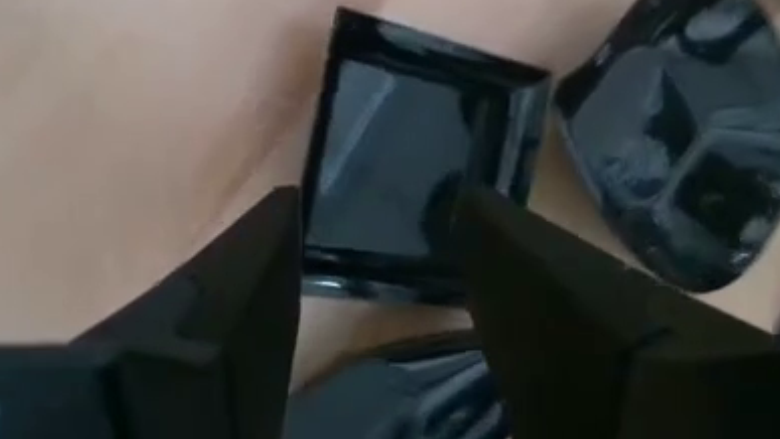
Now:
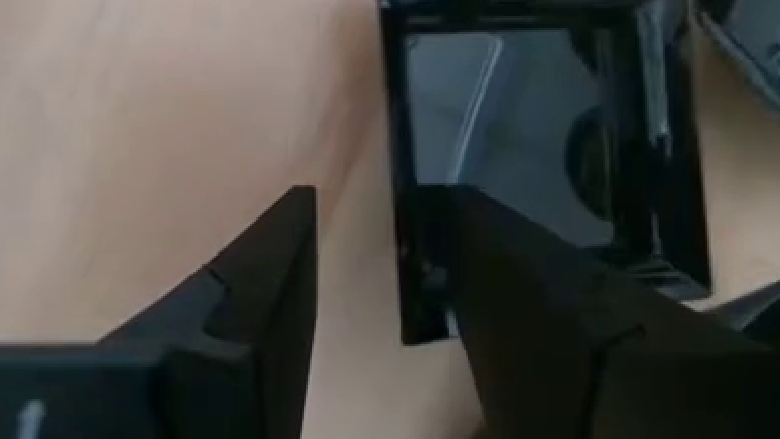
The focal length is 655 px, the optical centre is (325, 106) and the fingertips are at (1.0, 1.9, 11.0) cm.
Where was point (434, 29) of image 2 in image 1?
[367, 60]
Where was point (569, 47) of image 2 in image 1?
[458, 105]
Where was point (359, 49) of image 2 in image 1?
[307, 59]
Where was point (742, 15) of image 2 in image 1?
[583, 118]
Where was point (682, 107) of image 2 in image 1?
[523, 174]
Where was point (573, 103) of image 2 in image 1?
[449, 154]
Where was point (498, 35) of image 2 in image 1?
[412, 80]
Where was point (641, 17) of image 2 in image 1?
[514, 98]
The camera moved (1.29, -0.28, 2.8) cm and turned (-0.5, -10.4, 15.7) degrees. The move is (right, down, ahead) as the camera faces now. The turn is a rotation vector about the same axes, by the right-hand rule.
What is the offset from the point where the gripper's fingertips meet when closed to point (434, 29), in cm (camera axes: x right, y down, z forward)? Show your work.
Same point in image 1: (367, 60)
Lens distortion: small
Without the rotation = (367, 60) rotated by (0.5, 10.4, -15.7) degrees = (472, 27)
Shift in x = 472 - 434 = 38 px
Pixels from centre = 472 - 325 = 147 px
Depth = (focal length * move right - pixels from centre * move ahead) / shift = (655 * 1.29 - 147 * 2.8) / 38 = (844.95 - 411.6) / 38 = 433.35 / 38 = 11.4 cm
Right of the camera = (x - centre x) * depth / focal length = (434 - 325) * 11.4 / 655 = 1.9 cm
Down from the camera = (y - centre y) * depth / focal length = (29 - 106) * 11.4 / 655 = -1.3 cm
From the fingertips = (right, down, depth) - fingertips = (1.9, -1.3, 11.4) - (1.0, 1.9, 11.0) = (0.9, -3.2, 0.4) cm
Between the fingers? no
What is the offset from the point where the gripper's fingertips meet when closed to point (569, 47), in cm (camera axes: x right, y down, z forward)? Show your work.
Same point in image 1: (458, 105)
Lens distortion: small, but the parallax is too slight for a reliable depth
Estimated depth ≈ 12.4 cm
Right of the camera = (x - centre x) * depth / focal length = (569 - 325) * 12.4 / 655 = 4.6 cm
Down from the camera = (y - centre y) * depth / focal length = (47 - 106) * 12.4 / 655 = -1.1 cm
From the fingertips = (right, down, depth) - fingertips = (4.6, -1.1, 12.4) - (1.0, 1.9, 11.0) = (3.6, -3.0, 1.4) cm
Between the fingers? no
